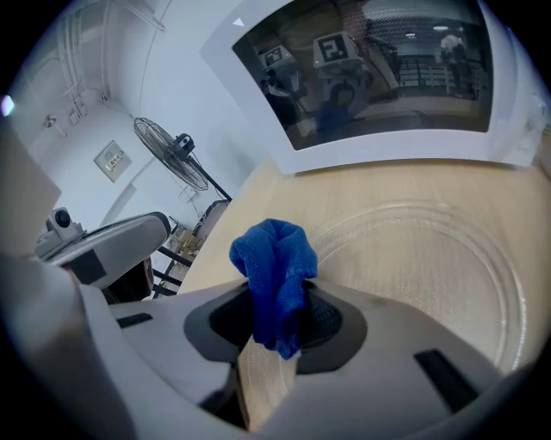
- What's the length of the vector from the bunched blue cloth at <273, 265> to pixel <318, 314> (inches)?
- 1.8 in
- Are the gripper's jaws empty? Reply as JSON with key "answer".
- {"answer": "no"}
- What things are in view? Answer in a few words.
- Blue cloth, gripper, microwave, round glass plate, fan, table
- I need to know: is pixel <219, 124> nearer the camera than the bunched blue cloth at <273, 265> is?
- no
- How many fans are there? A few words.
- Just one
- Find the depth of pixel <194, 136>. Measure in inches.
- 48.8 in
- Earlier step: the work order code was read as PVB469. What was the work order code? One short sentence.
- The work order code was PVB469.
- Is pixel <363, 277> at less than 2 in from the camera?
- no
